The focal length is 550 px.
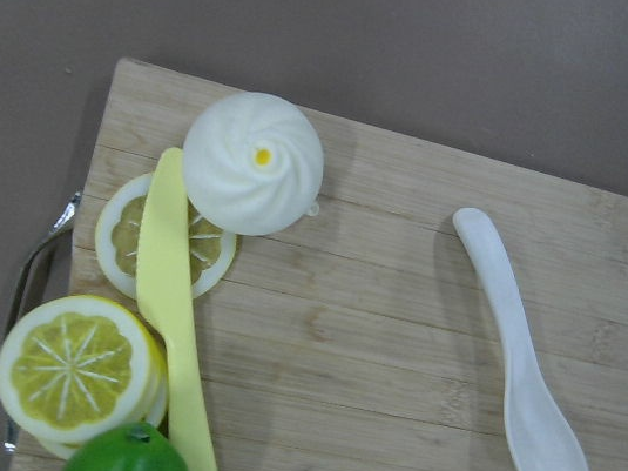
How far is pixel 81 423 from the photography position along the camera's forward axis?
0.218 m

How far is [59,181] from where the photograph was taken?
245mm

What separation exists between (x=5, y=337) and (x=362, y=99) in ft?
0.641

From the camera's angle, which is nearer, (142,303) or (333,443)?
(142,303)

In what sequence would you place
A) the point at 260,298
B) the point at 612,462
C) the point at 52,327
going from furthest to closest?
the point at 612,462 → the point at 260,298 → the point at 52,327

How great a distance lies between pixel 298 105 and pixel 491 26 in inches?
4.32

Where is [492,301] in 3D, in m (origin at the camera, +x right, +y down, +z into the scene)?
(0.083, 0.031, 0.254)

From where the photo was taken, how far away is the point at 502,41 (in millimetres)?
280

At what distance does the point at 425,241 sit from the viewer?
0.257 m

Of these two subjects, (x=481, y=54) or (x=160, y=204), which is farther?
(x=481, y=54)

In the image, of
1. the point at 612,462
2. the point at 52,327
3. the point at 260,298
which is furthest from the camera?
the point at 612,462

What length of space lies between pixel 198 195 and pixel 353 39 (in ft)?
0.382

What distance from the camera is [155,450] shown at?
0.658ft

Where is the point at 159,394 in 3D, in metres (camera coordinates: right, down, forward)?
(-0.064, 0.066, 0.228)

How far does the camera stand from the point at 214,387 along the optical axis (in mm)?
242

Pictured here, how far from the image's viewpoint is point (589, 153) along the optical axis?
11.35 inches

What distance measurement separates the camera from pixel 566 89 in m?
0.286

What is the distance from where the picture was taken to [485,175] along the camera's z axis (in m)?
0.263

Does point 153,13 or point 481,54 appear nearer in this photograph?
point 153,13

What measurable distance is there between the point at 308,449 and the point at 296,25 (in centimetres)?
19.9

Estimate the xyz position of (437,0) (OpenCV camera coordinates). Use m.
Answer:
(0.062, -0.119, 0.274)

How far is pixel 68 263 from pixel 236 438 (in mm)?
108

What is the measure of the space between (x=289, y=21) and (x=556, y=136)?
0.494 ft
